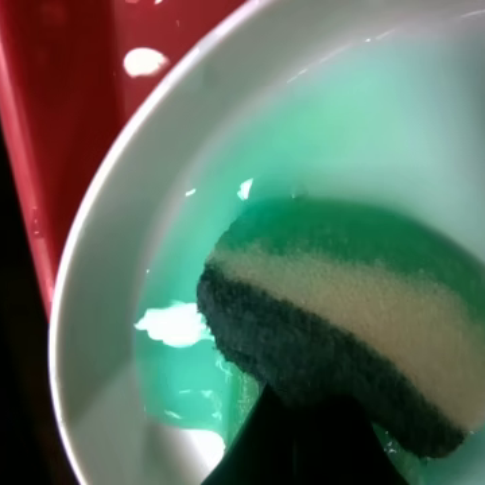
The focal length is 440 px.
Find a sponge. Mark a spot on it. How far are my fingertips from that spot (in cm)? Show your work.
Where the fingertips would meet: pixel (305, 398), depth ≈ 9.5 cm
Sponge: pixel (354, 310), depth ≈ 8.2 cm
Forward = object depth - fingertip depth = 8.2 - 9.5 = -1.3 cm
Right of the fingertips ≈ 0.9 cm
Down from the fingertips ≈ -2.1 cm
Distance = √(forward² + right² + down²) = √((-1.3)² + 0.9² + (-2.1)²) = 2.6 cm
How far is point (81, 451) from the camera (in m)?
0.09
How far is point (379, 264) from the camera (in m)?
0.08
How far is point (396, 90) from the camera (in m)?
0.07
